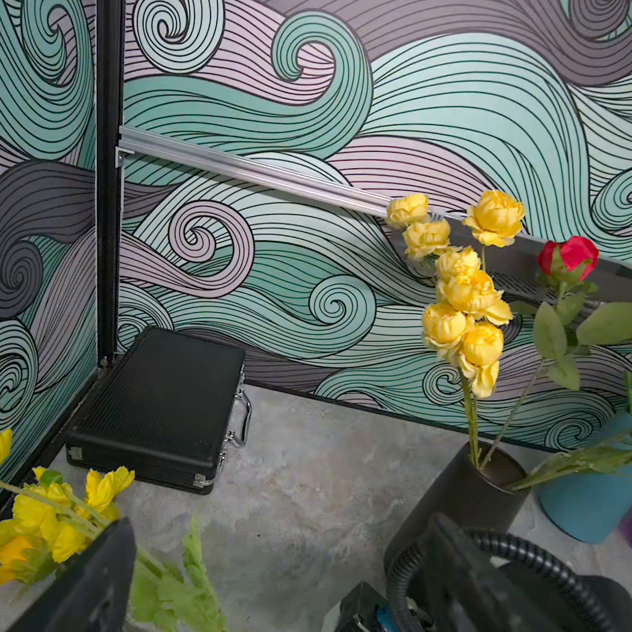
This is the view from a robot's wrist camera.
Relative to the black case at (x=155, y=413), tell me if the leaf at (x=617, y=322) is right or left in the image.
right
The leaf won't move. To reach it, does the black vase go up or down in the image?
up
Is the black case at (x=155, y=413) more than 100 mm wide?
yes
